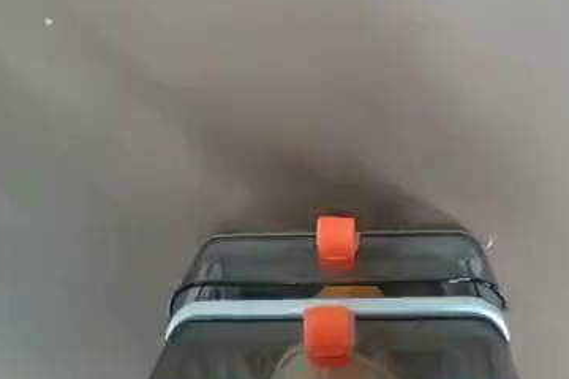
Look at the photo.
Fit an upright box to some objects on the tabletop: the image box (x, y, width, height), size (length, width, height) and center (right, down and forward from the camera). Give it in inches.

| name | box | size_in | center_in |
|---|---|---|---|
| clear plastic container | [169, 231, 335, 83] | [4.9, 0.4, 1.8] | [0.9, 1.1, 9.9] |

